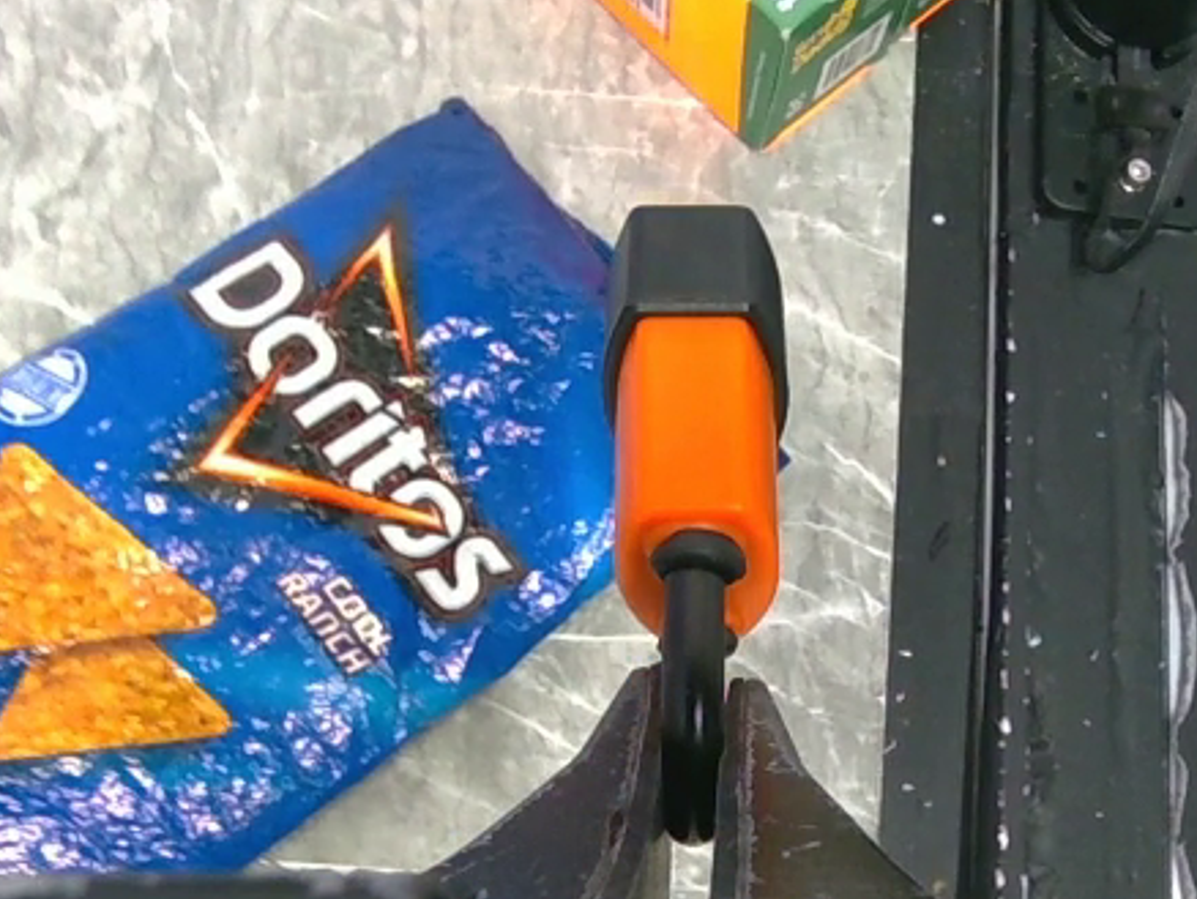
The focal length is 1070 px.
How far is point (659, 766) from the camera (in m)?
0.109
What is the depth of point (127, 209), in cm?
36.7
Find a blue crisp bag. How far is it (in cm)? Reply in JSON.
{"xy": [230, 539], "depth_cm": 31.5}
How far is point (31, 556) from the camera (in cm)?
30.5
